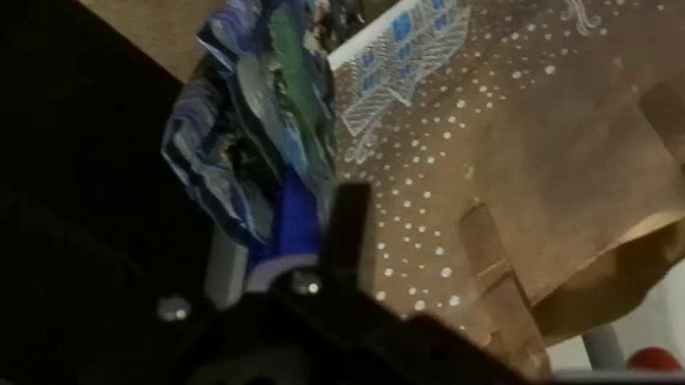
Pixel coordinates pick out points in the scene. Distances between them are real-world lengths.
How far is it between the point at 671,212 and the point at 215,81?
1.404 feet

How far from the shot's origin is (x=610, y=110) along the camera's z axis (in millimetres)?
362

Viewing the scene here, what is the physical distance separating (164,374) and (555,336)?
28.0cm

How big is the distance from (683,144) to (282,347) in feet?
0.87

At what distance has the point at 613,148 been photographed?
0.35 meters

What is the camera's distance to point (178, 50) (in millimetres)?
1493

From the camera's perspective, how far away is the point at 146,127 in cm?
137.4

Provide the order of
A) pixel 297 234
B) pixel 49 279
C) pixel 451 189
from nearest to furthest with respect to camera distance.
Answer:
1. pixel 451 189
2. pixel 297 234
3. pixel 49 279

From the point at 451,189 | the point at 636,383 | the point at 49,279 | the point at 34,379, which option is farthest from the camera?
the point at 49,279

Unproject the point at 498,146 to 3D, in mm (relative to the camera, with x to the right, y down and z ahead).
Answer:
(86, -26, 405)

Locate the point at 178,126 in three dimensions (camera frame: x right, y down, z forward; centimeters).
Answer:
(-12.6, -5.2, 60.3)

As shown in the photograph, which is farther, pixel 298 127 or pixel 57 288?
pixel 57 288

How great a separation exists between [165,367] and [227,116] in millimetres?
551

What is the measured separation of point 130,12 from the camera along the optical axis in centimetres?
143.5

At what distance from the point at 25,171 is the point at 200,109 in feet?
2.00

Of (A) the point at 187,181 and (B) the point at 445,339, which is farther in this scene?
(A) the point at 187,181

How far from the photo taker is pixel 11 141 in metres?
1.14

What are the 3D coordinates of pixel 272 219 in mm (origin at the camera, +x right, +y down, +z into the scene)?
(-51, 20, 578)

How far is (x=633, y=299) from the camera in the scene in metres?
0.35

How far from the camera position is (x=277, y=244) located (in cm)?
55.3

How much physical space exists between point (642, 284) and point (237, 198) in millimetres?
369

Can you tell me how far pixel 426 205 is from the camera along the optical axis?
42.0cm

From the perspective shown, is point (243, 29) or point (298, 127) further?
point (298, 127)
